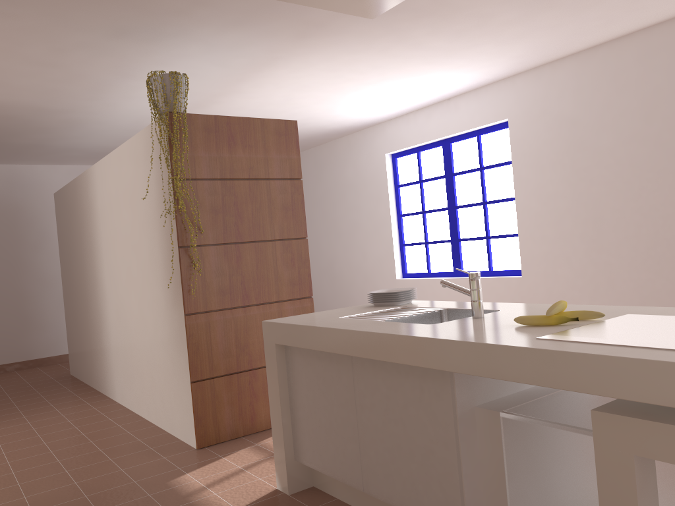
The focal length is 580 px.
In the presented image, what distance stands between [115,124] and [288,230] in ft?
9.04

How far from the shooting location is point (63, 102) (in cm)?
476

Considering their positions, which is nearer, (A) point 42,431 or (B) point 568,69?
(A) point 42,431

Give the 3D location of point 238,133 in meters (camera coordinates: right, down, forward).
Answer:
(-0.62, -0.76, 3.70)

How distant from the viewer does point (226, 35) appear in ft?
12.0

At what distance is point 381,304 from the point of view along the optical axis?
2.93 metres

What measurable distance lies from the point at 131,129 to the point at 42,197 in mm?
2220

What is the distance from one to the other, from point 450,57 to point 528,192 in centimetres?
142

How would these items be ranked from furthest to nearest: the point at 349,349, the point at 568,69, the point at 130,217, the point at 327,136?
the point at 327,136 > the point at 568,69 > the point at 130,217 > the point at 349,349

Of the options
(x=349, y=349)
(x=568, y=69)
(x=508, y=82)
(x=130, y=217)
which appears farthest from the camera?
(x=508, y=82)

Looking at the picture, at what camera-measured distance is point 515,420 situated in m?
1.78

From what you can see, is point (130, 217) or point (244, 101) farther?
point (244, 101)

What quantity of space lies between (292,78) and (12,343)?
4942 millimetres

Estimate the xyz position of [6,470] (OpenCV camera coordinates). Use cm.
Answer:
(-192, 126, 339)

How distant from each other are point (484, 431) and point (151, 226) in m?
2.68

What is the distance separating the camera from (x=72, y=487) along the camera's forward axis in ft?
9.92

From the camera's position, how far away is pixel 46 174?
735 centimetres

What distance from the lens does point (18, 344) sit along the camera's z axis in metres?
7.08

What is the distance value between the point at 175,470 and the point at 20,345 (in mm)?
4949

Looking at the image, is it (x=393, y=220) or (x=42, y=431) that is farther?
(x=393, y=220)

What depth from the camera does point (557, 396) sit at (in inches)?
76.3

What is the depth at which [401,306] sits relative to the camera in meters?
2.84

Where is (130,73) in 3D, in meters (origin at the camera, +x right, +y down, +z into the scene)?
(-1.49, -1.29, 4.20)
